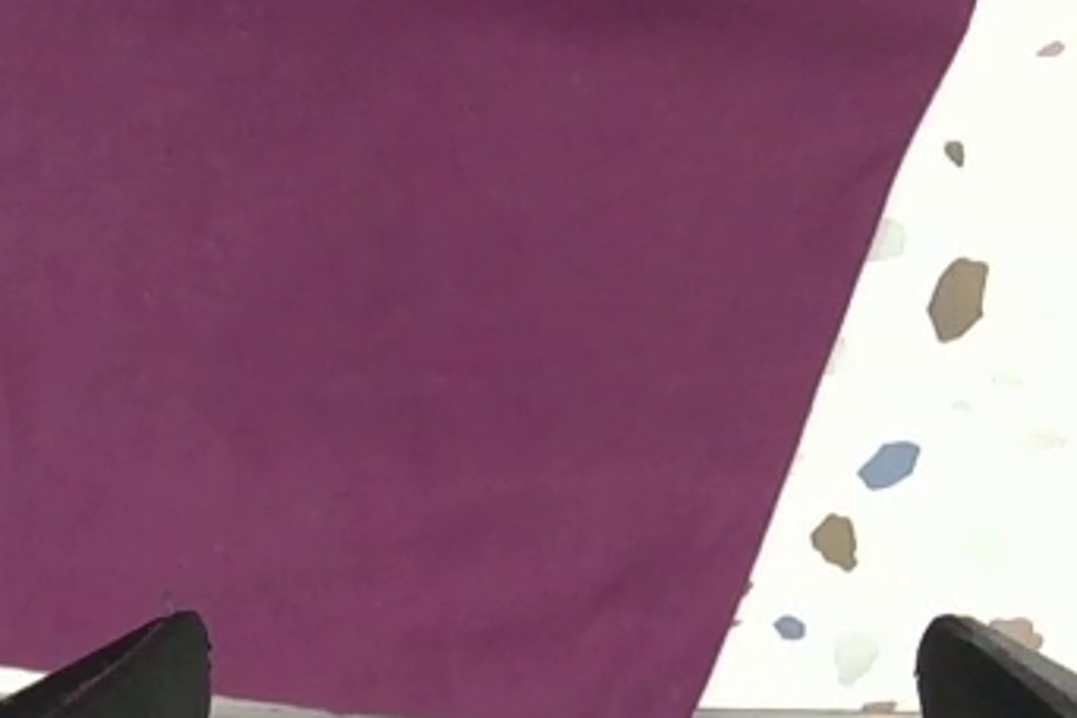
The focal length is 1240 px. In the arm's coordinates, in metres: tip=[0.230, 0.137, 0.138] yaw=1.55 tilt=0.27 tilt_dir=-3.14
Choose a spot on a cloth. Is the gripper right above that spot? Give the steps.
Cloth: pixel (278, 177)
Going straight down, the gripper lands at: (572, 220)
Offset right in the image ≈ -0.059 m
Offset up in the image ≈ 0.010 m
Image right, in the arm's axes = (cos(yaw), sin(yaw)) = (cos(1.55), sin(1.55)) = (0.021, 1.000)
Image up, in the arm's axes = (-sin(yaw), cos(yaw)) = (-1.000, 0.021)
Move = offset right × image right + offset up × image up = -0.059 × (0.021, 1.000) + 0.010 × (-1.000, 0.021) = (-0.011, -0.059) m
Target = tip + move = (0.230, 0.137) + (-0.011, -0.059) = (0.219, 0.078) m
Distance to move = √((-0.011)² + (-0.059)²) = 0.060 m
Lined up (within 0.02 m)? 0.060 ≥ 0.02, so no
